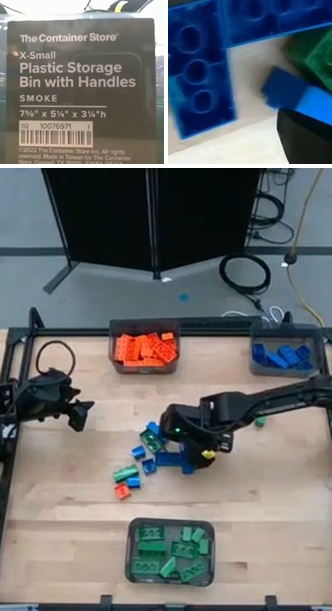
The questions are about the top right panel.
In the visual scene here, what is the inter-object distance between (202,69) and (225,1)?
0.03 meters

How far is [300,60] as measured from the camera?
0.14m

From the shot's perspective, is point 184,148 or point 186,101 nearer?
point 186,101

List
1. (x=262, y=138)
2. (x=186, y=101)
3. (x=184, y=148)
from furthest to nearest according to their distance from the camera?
(x=262, y=138) → (x=184, y=148) → (x=186, y=101)

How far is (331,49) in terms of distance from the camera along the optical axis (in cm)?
14.8

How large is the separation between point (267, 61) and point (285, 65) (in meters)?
0.01

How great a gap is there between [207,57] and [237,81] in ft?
0.14

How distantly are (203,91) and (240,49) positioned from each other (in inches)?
1.54

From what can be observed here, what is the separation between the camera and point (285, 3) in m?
0.12

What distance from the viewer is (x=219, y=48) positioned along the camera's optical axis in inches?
4.21

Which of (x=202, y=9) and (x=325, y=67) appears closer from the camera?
(x=202, y=9)

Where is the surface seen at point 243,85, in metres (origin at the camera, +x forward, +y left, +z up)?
(0.150, 0.004, -0.002)

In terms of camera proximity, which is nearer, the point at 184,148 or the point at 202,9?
the point at 202,9

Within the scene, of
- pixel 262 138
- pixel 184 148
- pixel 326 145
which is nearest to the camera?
pixel 326 145

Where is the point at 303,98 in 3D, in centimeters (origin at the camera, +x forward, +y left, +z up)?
(13.4, -2.6, -0.8)

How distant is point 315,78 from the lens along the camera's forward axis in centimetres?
15.5

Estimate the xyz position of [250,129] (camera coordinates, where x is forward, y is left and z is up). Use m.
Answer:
(0.168, 0.000, -0.031)

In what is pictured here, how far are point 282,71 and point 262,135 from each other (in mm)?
50

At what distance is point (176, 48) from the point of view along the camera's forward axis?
0.10 metres

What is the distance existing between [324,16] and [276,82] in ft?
0.14

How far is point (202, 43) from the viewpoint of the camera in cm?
10.4

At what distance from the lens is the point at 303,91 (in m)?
0.14

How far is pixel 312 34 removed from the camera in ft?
0.48
